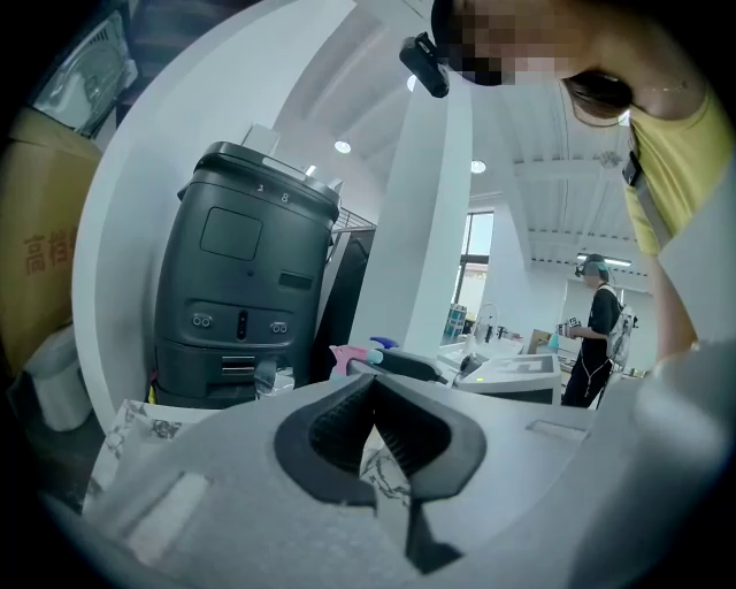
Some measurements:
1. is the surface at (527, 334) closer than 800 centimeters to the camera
Yes
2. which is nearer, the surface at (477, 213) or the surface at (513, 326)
Should be the surface at (513, 326).
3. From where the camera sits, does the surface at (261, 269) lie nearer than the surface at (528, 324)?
Yes
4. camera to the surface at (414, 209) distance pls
Estimated at 47 centimeters.
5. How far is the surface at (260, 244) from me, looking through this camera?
44 centimeters.
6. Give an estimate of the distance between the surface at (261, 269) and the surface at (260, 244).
7 centimeters or so.
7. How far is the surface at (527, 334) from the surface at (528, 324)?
Estimated: 26 centimeters.
